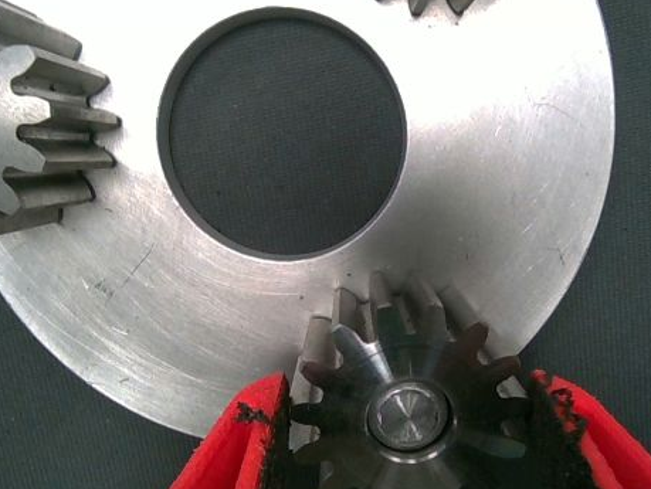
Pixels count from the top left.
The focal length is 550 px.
Taking depth into account, what's the distance between the smaller gear seen at (409, 418) and the round steel plate seen at (497, 169)?
[1] 31 millimetres
[2] 54 millimetres
=> [2] 54 millimetres
Estimate how far the spot at pixel (114, 329) lies from the spot at pixel (180, 450) in the physical scene.
[1] 103 millimetres
[2] 34 millimetres
[3] 59 millimetres
=> [2] 34 millimetres
How far does the spot at pixel (163, 184) lie from the point of view of this shot?
[1] 630 millimetres
[2] 202 millimetres
[3] 357 millimetres
[4] 114 millimetres
=> [4] 114 millimetres
Let me know the depth of the spot at pixel (180, 450).
[1] 131 millimetres
[2] 219 millimetres
=> [1] 131 millimetres
hey which is further back, the round steel plate seen at (497, 169) or the smaller gear seen at (409, 418)
[1] the round steel plate
[2] the smaller gear
=> [1] the round steel plate
I'd like the distance from the camera to the spot at pixel (309, 189).
[1] 572 millimetres
[2] 201 millimetres
[3] 339 millimetres
[4] 119 millimetres
=> [4] 119 millimetres
How far off is the spot at pixel (274, 357) from the spot at pixel (563, 173)?
[1] 214 millimetres
[2] 73 millimetres
[3] 125 millimetres
=> [2] 73 millimetres
